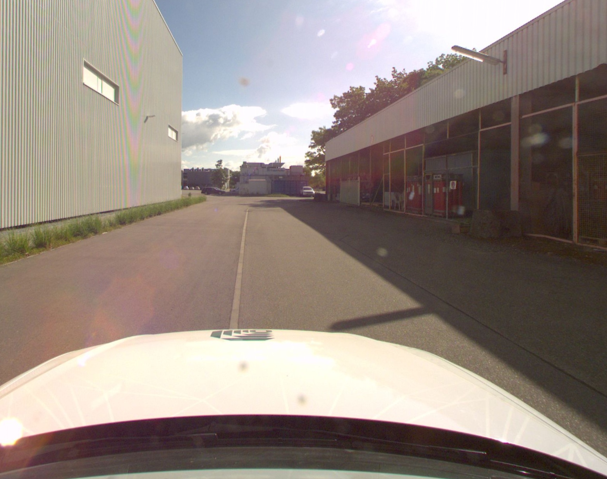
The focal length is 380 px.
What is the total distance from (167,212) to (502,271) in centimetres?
1616

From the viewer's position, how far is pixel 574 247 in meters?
9.59

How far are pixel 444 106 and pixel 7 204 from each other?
599 inches

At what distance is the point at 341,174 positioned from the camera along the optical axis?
32448mm

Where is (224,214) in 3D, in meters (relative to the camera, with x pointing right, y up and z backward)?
(-4.44, 1.32, -20.33)

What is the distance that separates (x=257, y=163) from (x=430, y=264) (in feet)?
215

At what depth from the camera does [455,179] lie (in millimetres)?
16983

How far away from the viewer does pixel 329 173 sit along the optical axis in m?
37.1

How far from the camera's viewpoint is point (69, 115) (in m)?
12.6

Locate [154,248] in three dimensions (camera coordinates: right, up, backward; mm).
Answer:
(-3556, -249, -8524)

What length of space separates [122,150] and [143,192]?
4.48 m

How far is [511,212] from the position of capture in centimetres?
1115

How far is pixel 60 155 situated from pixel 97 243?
573 centimetres

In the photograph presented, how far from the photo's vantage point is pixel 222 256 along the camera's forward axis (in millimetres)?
8315

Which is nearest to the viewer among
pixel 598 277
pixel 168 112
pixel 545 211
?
pixel 598 277

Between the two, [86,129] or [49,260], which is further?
[86,129]

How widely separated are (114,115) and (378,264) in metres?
15.9

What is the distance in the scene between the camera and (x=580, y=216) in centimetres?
1066

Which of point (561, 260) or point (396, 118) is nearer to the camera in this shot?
point (561, 260)

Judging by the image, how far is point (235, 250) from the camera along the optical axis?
9.11m

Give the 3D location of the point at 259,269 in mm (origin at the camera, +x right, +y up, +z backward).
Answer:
(-852, -541, -6951)

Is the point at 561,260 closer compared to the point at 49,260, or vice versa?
the point at 49,260

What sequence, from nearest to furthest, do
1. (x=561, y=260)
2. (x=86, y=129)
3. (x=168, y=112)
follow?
(x=561, y=260), (x=86, y=129), (x=168, y=112)
